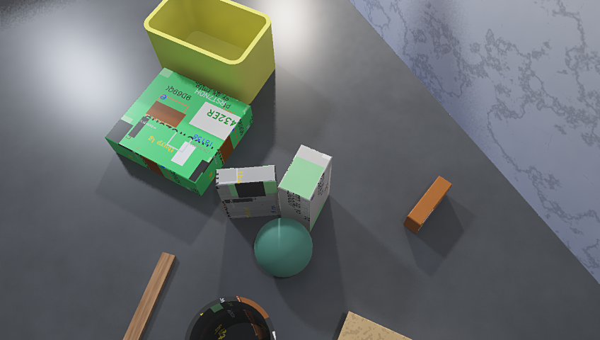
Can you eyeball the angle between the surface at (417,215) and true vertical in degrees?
90 degrees
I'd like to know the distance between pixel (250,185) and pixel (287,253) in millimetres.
65 mm
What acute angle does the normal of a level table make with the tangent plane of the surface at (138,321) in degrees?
90 degrees
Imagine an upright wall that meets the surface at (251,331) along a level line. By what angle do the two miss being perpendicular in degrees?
0 degrees
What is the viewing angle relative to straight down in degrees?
28 degrees
